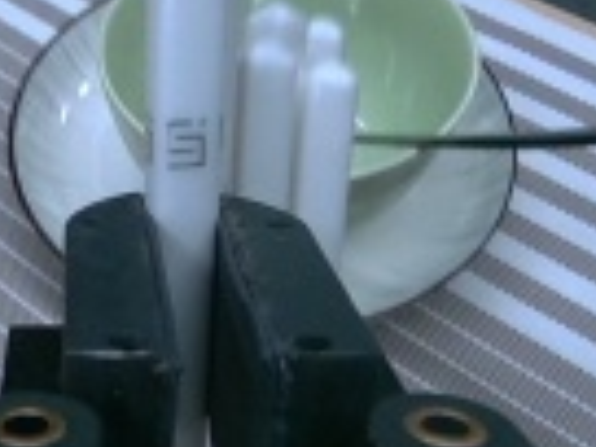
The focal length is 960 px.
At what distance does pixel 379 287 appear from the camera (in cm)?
32.7

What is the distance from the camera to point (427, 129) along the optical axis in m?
0.32

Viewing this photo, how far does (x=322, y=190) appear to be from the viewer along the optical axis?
0.367 feet

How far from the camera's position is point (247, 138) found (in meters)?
0.11

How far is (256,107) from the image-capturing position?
11.0 cm

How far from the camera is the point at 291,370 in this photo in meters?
0.08

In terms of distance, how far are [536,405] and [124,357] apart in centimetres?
26.9

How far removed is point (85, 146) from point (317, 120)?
27.2 centimetres

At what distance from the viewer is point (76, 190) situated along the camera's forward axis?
0.35m

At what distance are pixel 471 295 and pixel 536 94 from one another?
105mm

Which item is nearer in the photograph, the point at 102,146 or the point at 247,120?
the point at 247,120

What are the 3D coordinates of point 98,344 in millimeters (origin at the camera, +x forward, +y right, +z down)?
(75, -16, 10)

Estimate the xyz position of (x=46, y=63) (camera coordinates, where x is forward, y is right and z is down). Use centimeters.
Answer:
(36.2, -9.8, -6.3)

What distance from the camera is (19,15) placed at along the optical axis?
42.3 centimetres

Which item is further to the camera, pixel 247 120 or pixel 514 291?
pixel 514 291

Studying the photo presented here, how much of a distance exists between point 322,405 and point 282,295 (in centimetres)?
1.1

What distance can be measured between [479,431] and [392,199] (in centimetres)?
24.5

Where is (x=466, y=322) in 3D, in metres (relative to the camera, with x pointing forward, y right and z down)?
(0.342, 0.055, 0.033)

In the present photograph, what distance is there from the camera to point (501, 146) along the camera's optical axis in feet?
0.87

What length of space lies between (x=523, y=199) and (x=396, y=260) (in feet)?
0.22
